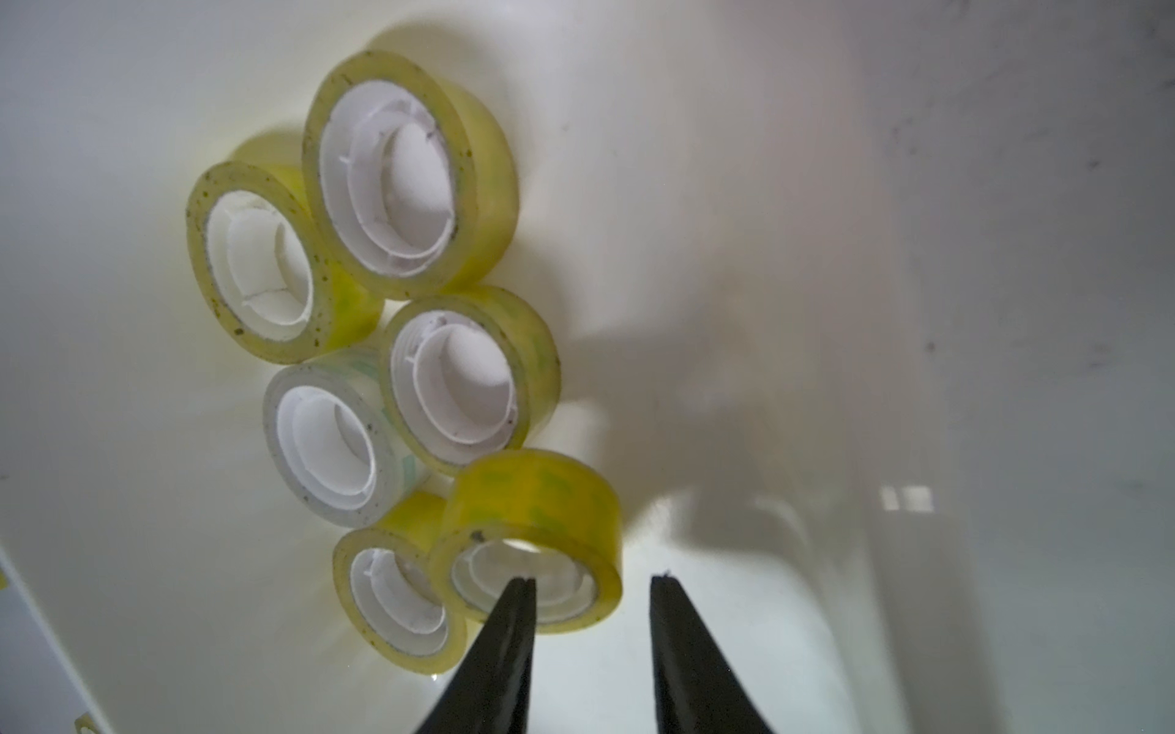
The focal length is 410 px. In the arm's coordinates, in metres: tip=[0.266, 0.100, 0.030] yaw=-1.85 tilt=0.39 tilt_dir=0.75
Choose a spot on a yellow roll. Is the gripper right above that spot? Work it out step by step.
Yellow roll: at (532, 513)
Where the gripper would land: (589, 597)
Error right in the picture ≈ -0.007 m
Error up in the picture ≈ 0.026 m
Picture right, in the arm's axes = (cos(yaw), sin(yaw)) = (cos(-1.85), sin(-1.85)) = (-0.276, -0.961)
Picture up, in the arm's axes = (-sin(yaw), cos(yaw)) = (0.961, -0.276)
Move = error right × picture right + error up × picture up = -0.007 × (-0.276, -0.961) + 0.026 × (0.961, -0.276) = (0.027, 0.000) m
Goal = tip + move = (0.266, 0.100) + (0.027, 0.000) = (0.293, 0.100) m
Distance to move = √(0.027² + 0.000²) = 0.027 m
Lined up (within 0.02 m)? 0.027 ≥ 0.02, so no
